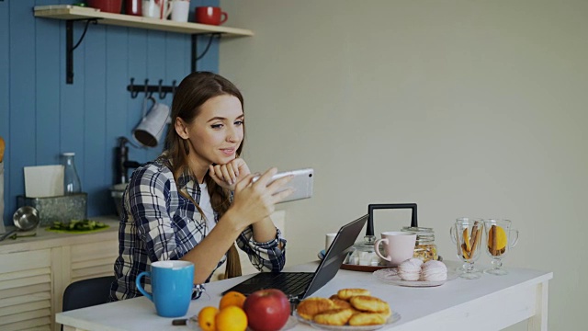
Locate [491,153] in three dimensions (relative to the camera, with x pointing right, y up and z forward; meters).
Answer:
(0.79, 0.05, 3.32)

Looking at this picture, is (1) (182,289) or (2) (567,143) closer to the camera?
(1) (182,289)

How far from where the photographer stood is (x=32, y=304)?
3072 mm

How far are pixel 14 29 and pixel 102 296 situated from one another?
4.88 feet

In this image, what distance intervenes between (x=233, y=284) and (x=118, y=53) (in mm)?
1998

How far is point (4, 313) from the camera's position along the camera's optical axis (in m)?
2.98

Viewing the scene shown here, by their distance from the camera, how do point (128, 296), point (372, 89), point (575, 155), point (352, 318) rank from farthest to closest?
point (372, 89), point (575, 155), point (128, 296), point (352, 318)

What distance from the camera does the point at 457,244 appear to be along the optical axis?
2248mm

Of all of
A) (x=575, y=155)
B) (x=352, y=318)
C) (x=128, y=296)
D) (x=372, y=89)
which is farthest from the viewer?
(x=372, y=89)

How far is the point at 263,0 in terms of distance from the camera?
13.4 feet

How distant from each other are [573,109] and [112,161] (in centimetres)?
202

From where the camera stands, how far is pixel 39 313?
310cm

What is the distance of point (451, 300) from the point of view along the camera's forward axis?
76.9 inches

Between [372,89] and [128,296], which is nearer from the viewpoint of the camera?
[128,296]

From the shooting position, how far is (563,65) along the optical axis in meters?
3.10

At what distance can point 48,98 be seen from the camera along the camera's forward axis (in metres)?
3.50

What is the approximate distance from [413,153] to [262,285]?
163 centimetres

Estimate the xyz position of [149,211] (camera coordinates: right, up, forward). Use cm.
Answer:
(-37, -12, 208)

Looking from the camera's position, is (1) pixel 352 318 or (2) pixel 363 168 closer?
(1) pixel 352 318

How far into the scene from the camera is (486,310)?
204 centimetres

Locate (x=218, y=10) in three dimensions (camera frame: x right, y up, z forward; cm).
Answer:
(-37, 75, 398)

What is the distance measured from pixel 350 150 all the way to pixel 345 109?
0.19 metres

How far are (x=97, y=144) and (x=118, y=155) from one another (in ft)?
0.36
